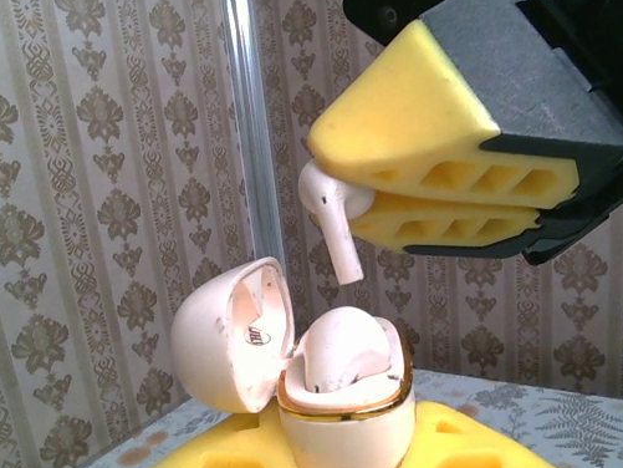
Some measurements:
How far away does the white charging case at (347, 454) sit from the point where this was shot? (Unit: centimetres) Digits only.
7
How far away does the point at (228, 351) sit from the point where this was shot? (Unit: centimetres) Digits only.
7
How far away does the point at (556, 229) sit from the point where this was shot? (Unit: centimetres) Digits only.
14
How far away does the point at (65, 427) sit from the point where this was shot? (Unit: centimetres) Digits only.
63
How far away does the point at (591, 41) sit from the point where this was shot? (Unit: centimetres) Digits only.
13
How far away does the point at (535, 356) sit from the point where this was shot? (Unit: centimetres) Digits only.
71
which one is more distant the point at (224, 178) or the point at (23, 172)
point at (224, 178)
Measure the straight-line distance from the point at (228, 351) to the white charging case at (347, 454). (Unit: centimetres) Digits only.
2
